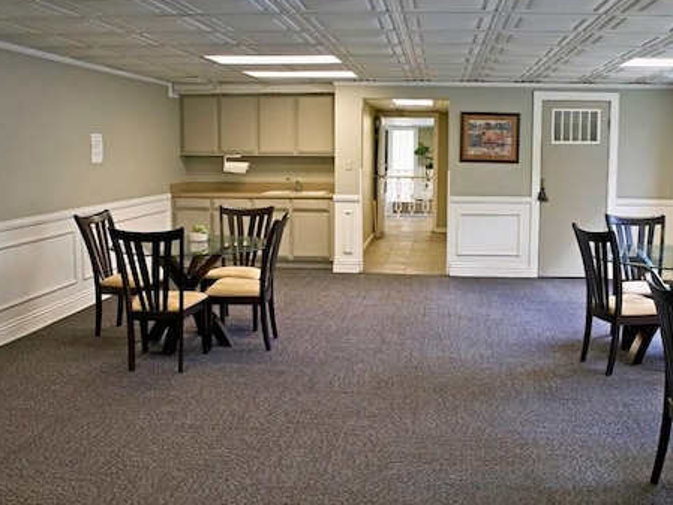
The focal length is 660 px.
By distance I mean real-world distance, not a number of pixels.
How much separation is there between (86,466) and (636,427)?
8.86 ft

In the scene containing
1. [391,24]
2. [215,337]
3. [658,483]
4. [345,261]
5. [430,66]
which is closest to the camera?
[658,483]

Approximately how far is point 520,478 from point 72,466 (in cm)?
200

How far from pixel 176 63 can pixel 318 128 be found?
229 cm

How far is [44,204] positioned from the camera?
5536 millimetres

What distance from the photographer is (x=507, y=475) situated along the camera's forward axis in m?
2.92

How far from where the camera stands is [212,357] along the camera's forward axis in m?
4.65

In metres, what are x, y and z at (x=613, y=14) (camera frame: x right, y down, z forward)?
(1.56, -1.34, 3.57)

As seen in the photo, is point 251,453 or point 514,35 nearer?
point 251,453

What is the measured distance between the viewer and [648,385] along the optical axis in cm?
398

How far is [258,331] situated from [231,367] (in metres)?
0.88

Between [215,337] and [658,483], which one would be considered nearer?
[658,483]

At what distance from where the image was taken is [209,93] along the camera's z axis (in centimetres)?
815

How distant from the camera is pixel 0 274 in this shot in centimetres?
502

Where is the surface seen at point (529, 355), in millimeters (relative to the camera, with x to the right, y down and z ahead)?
(1362, 728, 4597)

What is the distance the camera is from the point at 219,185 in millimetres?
8568

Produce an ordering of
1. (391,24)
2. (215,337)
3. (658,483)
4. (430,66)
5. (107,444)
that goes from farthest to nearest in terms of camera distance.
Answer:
(430,66)
(215,337)
(391,24)
(107,444)
(658,483)

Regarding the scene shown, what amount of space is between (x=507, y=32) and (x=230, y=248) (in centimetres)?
248

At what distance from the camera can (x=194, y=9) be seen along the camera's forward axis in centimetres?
369

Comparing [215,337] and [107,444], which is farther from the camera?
[215,337]

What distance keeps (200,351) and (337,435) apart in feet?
5.70

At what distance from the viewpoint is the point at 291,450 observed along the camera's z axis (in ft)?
10.5

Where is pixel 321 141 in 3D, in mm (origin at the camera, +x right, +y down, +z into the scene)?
(-179, -1351, 7995)
